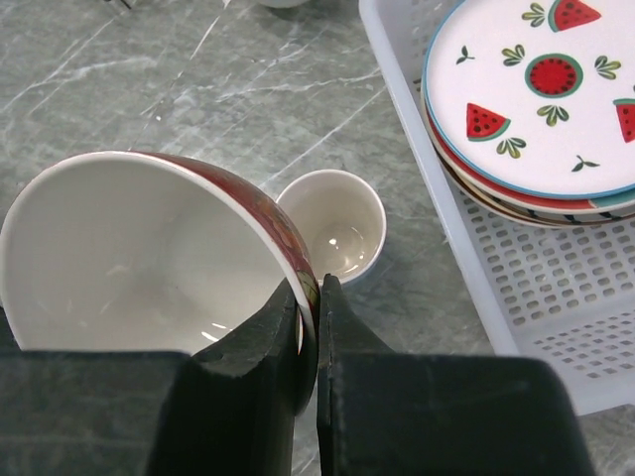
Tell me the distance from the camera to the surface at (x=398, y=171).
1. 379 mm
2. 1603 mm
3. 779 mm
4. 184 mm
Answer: 1. 379 mm
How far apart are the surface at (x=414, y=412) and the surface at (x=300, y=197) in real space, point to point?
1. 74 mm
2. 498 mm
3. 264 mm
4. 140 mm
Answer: 3. 264 mm
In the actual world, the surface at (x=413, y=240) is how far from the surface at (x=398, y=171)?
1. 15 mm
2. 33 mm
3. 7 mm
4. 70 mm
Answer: 4. 70 mm
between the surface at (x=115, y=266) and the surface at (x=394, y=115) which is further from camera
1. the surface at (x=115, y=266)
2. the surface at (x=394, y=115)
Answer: 2. the surface at (x=394, y=115)
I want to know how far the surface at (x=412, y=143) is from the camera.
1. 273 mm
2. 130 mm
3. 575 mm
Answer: 1. 273 mm
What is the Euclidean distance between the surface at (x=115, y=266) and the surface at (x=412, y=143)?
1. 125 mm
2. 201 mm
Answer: 2. 201 mm
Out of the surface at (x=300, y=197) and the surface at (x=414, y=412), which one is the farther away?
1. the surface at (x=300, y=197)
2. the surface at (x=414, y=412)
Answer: 1. the surface at (x=300, y=197)
